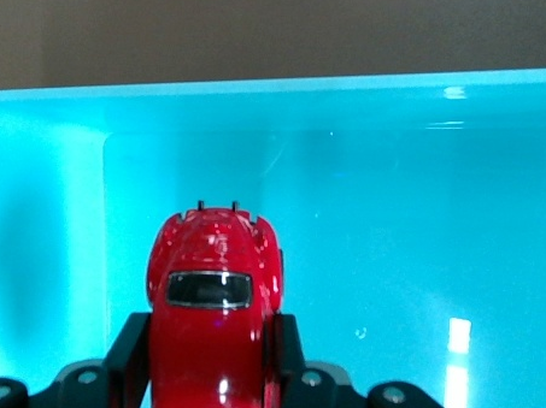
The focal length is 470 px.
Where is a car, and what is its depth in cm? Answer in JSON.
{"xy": [213, 277], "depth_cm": 14.1}
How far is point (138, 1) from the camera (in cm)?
27.2
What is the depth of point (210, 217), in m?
0.156
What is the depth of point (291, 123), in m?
0.247
